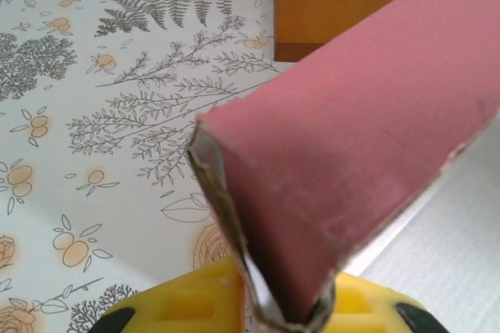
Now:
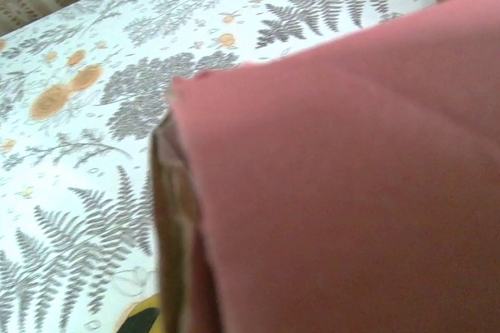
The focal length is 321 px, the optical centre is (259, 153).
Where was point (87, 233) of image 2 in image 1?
out of view
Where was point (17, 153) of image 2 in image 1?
out of view
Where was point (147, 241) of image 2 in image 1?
out of view
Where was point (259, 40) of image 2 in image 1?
[99, 28]
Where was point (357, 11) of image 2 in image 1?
[203, 11]
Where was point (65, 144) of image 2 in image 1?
out of view
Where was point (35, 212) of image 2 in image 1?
out of view
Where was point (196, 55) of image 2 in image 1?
[19, 37]
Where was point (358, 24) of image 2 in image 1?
[203, 22]
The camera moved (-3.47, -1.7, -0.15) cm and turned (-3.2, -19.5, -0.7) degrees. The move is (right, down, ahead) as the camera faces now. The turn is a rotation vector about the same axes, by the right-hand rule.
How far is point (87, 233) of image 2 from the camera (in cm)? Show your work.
Match in image 1: out of view, so can't triangulate
Depth ~ 22.0 cm
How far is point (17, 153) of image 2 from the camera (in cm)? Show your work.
Match in image 1: out of view, so can't triangulate
Depth ~ 27.9 cm
